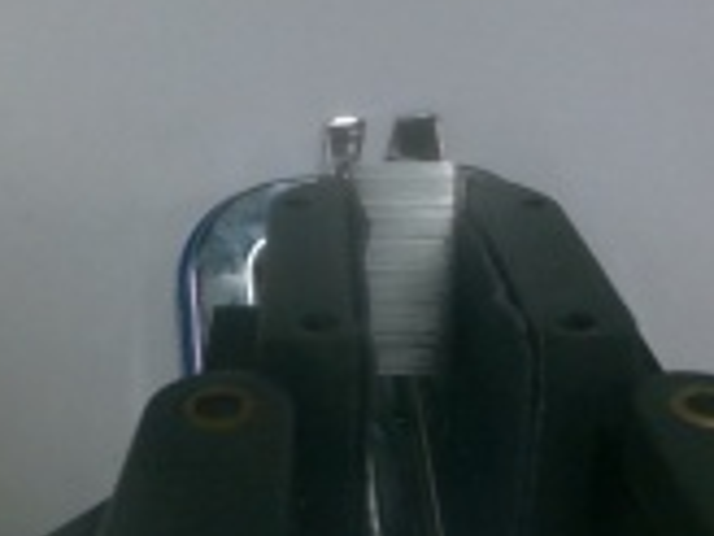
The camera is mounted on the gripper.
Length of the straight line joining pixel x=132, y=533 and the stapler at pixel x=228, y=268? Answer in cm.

About 6.1 centimeters.

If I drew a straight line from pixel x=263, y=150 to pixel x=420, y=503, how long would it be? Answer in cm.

About 8.0 centimeters.

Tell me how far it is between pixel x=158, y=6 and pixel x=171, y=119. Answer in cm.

About 2.4 centimeters.

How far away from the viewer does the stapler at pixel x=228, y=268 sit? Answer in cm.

About 11.8 centimeters.

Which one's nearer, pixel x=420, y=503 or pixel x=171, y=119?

Pixel x=420, y=503.

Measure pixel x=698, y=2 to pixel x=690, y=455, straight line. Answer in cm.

About 13.1 centimeters.

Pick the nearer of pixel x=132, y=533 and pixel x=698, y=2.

Pixel x=132, y=533.

